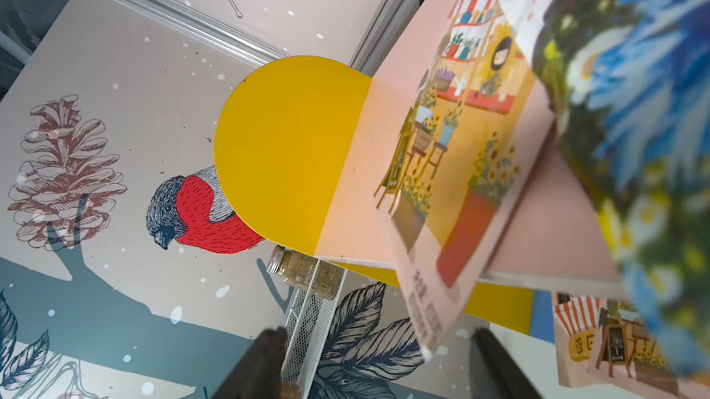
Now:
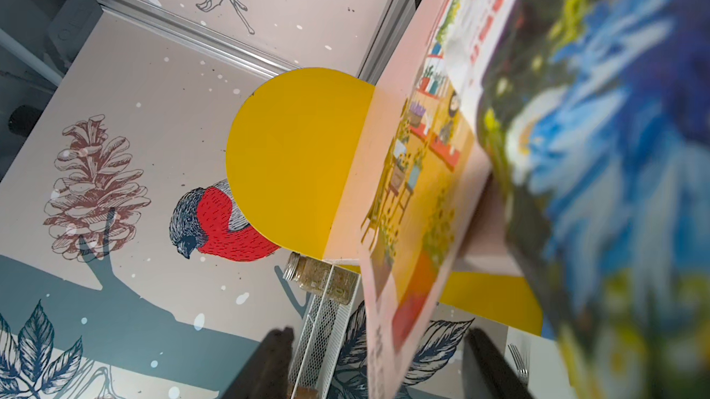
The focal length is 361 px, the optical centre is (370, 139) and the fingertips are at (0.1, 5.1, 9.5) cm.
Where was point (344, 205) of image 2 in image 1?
[338, 199]
